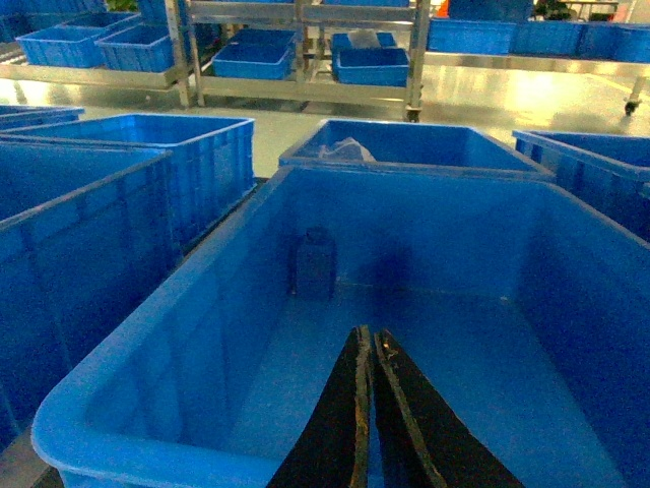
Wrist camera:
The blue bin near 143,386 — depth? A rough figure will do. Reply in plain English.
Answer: Looks like 7 inches.
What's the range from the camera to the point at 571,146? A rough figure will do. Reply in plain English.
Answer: I'd estimate 26 inches.
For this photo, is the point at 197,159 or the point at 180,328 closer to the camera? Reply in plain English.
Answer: The point at 180,328 is closer.
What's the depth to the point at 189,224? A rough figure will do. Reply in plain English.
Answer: Roughly 26 inches from the viewpoint.
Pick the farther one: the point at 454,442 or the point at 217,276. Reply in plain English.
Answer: The point at 217,276 lies farther out.
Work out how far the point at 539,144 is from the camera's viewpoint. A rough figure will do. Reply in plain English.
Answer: 30 inches from the camera.
